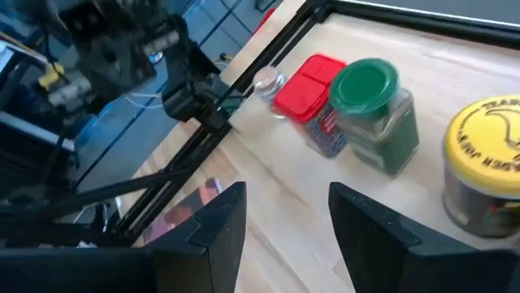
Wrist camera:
[request] Suppose the green lid and the yellow-lidded jar at (483, 133) trade spots. Would the green lid then be the one farther left in the image?
a. no
b. yes
[reply] a.
[request] Would the green lid survive a crop that discards the left half of the image?
a. yes
b. no
[reply] a.
[request] To bring the green-lidded jar at (370, 101) and the gripper together by moving only the gripper, which way should it go in the camera view: left or right?
a. left
b. right
[reply] b.
[request] Suppose the yellow-lidded jar at (483, 133) were carried across to the other side of the gripper. Would the gripper then be to the right of it, as the camera sees it?
a. yes
b. no
[reply] a.
